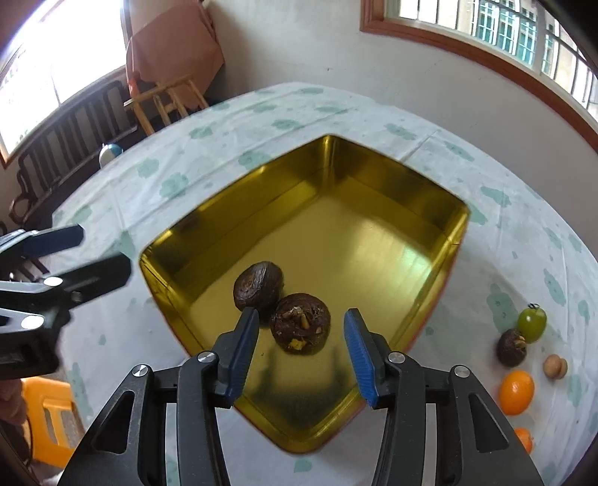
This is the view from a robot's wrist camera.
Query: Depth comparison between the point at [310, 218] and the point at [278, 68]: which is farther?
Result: The point at [278, 68].
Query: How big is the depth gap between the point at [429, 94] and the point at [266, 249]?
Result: 434 millimeters.
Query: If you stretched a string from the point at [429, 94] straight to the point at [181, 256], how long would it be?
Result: 983 millimeters.
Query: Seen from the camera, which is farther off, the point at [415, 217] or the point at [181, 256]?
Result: The point at [415, 217].
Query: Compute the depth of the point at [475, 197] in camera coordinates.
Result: 243 millimeters.
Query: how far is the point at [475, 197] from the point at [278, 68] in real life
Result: 1450 millimeters.
